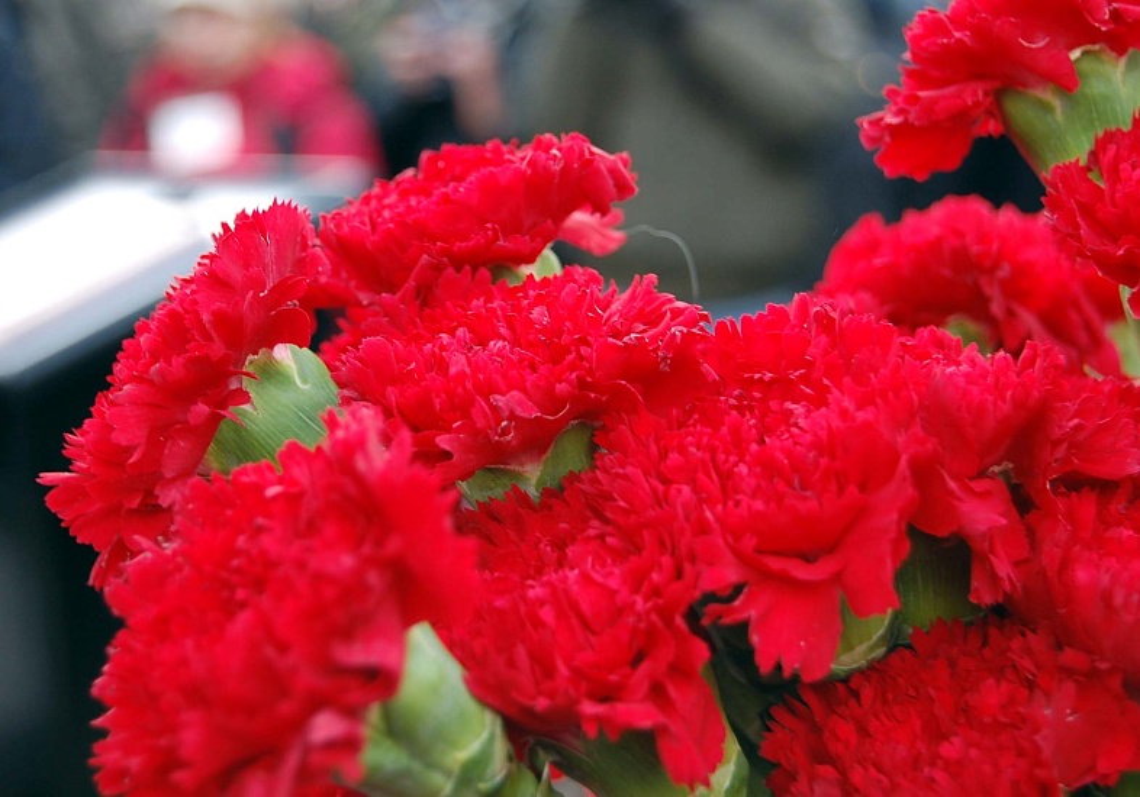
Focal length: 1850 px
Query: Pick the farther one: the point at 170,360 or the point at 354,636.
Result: point at 170,360
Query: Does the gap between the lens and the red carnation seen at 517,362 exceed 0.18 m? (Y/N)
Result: Y
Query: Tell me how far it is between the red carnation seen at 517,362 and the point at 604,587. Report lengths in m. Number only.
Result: 0.048
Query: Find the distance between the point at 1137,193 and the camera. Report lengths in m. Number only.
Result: 0.346
